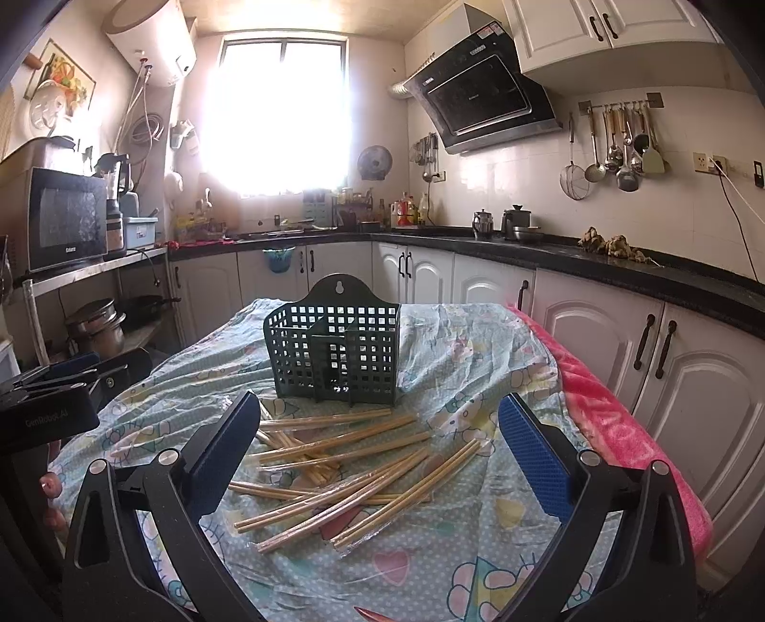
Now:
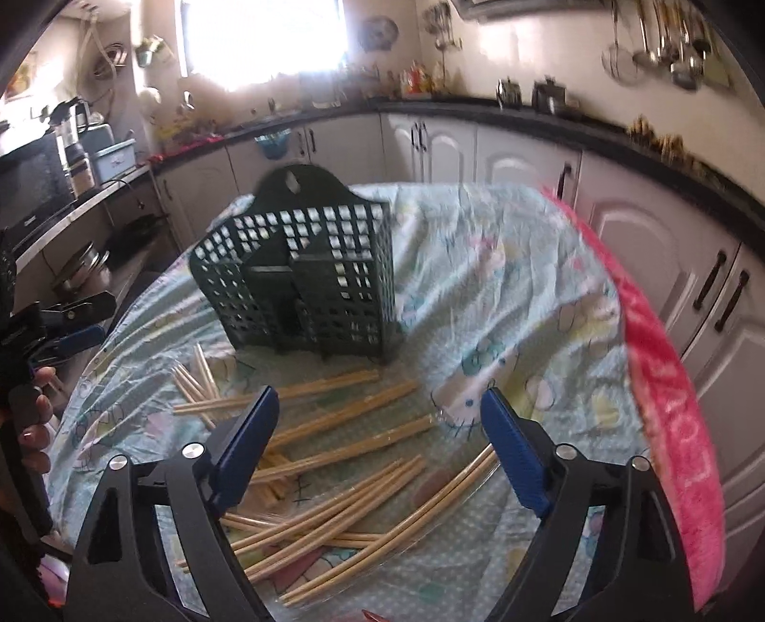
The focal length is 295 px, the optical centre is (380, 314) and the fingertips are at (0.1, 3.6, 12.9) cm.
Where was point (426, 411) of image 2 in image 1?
[424, 430]
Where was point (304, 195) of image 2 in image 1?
[344, 296]
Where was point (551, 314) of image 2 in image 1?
[505, 376]
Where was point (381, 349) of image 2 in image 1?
[392, 397]
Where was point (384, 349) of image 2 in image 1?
[394, 398]
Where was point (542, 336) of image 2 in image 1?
[499, 389]
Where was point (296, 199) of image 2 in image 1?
[339, 298]
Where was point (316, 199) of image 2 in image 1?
[352, 299]
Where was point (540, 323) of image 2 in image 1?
[497, 382]
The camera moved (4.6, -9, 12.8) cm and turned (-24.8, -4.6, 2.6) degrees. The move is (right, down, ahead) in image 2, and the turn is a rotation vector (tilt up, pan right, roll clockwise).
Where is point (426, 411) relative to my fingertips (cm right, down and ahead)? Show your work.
Match in image 1: (424, 430)
Lens distortion: small
Without the rotation = (424, 430) rotated by (24.8, 4.6, -2.6) degrees = (447, 295)
Disparity in y = 295 − 411 = -116 px
Pixels from centre = 295 − 314 = -19 px
Depth = (focal length × move down − pixels from centre × move ahead) ÷ disparity = (295 × (-9) − (-19) × 12.8) ÷ (-116) = (-2655 − (-243.2)) ÷ (-116) = -2411.8 ÷ (-116) = 20.8 cm
Right of the camera ≈ 3.4 cm
Down from the camera ≈ 7.2 cm
Offset = (right, down, depth) − fingertips = (3.4, 7.2, 20.8) − (0.1, 3.6, 12.9) = (3.3, 3.6, 7.9) cm
Is that point where the fingertips would close? no
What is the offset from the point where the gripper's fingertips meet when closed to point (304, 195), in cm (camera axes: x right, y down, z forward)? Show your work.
Match in image 1: (344, 296)
Lens distortion: too large to triangulate
Depth by eye ≈ 24.1 cm
Right of the camera ≈ -6.7 cm
Down from the camera ≈ -10.5 cm
Offset = (right, down, depth) − fingertips = (-6.7, -10.5, 24.1) − (0.1, 3.6, 12.9) = (-6.8, -14.1, 11.2) cm
Is that point where the fingertips would close? no
